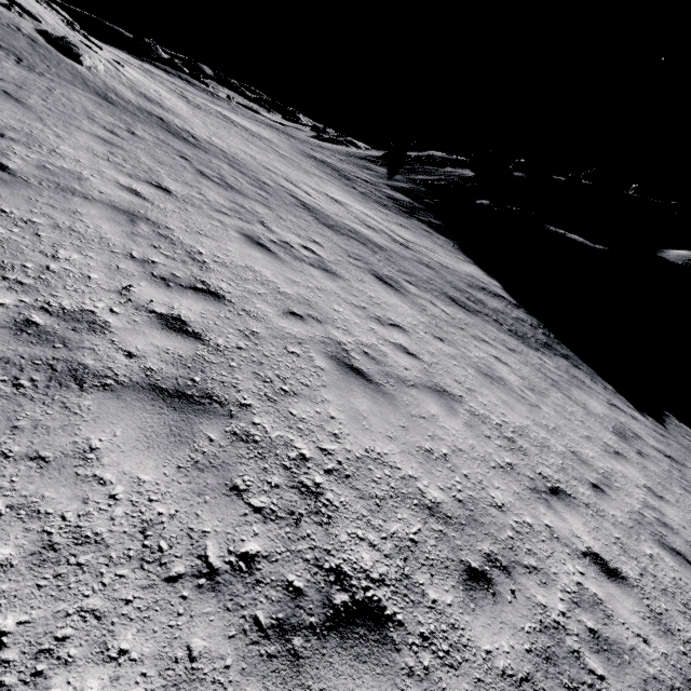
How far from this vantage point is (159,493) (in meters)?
2.39

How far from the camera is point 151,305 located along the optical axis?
4.02 meters

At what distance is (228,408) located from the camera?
3.32 meters

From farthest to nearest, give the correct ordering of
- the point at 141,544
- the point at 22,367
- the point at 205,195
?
the point at 205,195, the point at 22,367, the point at 141,544

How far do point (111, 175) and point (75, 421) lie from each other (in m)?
6.05

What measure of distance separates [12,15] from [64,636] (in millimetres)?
18920

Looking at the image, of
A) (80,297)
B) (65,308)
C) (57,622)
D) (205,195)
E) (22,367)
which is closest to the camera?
(57,622)

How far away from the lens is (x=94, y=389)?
2.79 metres

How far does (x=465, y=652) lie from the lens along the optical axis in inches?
100

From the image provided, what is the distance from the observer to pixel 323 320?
5.99 m

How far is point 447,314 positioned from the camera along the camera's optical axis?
10.8 meters

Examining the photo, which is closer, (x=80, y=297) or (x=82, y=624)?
(x=82, y=624)

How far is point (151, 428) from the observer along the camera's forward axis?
276cm

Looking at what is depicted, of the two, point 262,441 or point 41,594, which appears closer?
point 41,594

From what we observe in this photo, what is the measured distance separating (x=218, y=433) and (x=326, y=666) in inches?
71.0

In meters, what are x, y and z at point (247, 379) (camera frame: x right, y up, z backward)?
(-1.07, -0.37, -3.79)

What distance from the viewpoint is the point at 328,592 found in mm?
2418

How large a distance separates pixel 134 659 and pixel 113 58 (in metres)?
27.1

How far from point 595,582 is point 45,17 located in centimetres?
2463

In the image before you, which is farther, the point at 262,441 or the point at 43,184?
the point at 43,184

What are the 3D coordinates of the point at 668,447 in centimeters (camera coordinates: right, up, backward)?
(984, -311, -1052)

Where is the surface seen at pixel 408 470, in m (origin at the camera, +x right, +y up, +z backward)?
(0.71, -1.40, -3.88)

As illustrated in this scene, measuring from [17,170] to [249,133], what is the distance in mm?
24513
